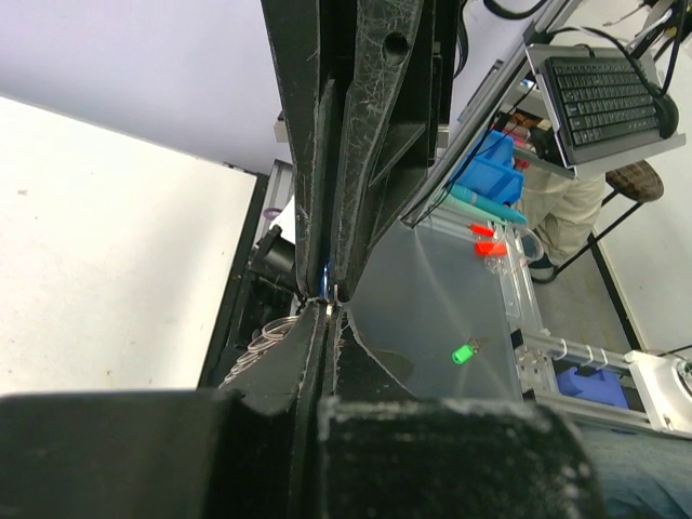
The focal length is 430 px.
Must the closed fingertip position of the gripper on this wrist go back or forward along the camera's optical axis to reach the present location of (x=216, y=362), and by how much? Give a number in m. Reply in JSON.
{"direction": "forward", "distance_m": 0.426}

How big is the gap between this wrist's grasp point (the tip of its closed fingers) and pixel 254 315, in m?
0.498

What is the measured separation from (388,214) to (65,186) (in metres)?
0.668

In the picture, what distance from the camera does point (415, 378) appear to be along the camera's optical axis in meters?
0.674

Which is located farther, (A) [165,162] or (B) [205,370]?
(A) [165,162]

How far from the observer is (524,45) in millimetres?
591

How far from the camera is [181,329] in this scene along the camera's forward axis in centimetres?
58.6

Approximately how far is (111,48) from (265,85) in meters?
0.251

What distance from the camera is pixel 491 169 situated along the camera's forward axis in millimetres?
1006

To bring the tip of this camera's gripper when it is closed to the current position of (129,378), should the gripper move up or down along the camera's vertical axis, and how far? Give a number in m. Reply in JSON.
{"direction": "down", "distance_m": 0.126}

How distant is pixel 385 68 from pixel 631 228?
9.133 ft

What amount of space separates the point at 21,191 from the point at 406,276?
2.068 feet

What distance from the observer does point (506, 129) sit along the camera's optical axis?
125.5cm

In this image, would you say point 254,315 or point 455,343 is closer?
point 254,315

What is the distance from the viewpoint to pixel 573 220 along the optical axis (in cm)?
152.3

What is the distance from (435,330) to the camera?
2.448ft

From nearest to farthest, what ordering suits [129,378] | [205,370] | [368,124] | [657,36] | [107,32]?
[368,124], [657,36], [129,378], [205,370], [107,32]

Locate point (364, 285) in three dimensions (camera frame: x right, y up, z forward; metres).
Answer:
(0.037, -0.038, 0.745)

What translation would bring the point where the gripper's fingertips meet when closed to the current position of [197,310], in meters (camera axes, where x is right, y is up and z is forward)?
(-0.205, -0.050, 0.460)

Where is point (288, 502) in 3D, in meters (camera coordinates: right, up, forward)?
(-0.008, -0.034, 0.061)

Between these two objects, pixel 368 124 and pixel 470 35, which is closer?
pixel 368 124

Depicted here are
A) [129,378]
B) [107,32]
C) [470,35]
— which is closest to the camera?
[129,378]

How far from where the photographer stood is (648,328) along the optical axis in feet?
7.076

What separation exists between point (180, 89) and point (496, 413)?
0.819 metres

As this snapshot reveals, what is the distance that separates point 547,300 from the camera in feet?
7.070

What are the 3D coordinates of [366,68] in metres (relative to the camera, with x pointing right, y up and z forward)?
(0.007, 0.059, 0.129)

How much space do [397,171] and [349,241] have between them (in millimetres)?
53
